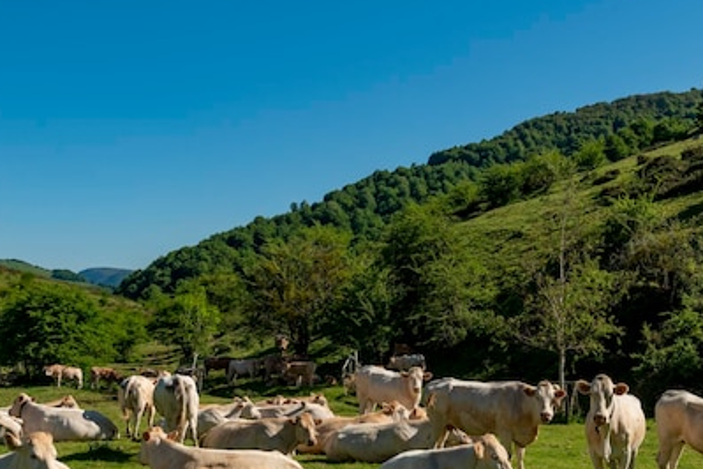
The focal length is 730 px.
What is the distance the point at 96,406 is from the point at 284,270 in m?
25.0

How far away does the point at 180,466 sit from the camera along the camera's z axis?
1212 cm

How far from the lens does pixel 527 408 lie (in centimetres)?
1438

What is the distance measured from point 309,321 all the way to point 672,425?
39728 mm

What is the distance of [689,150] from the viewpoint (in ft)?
214

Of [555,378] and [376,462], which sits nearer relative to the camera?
[376,462]

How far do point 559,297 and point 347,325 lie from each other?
17538mm

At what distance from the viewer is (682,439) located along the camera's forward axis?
14088 millimetres

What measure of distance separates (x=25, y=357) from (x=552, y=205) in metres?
44.8

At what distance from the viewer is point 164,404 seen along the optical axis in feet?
55.6

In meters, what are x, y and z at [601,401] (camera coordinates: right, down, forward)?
(4.27, 2.84, 12.03)

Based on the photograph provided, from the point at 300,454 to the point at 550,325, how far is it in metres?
17.1

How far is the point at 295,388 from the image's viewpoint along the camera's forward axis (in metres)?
41.5

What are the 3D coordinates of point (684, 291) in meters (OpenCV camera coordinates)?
(16.68, 2.87, 35.15)

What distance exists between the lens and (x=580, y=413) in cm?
2783

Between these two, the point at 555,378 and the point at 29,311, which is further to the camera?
the point at 29,311

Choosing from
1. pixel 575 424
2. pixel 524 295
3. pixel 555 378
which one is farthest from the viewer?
pixel 524 295

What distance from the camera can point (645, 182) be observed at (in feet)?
200

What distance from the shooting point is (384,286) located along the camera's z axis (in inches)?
1870

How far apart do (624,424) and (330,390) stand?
27.4 meters

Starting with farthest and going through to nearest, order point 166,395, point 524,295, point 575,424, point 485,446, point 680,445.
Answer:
point 524,295
point 575,424
point 166,395
point 680,445
point 485,446

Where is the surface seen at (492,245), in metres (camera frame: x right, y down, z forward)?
(11.76, 0.97, 59.85)
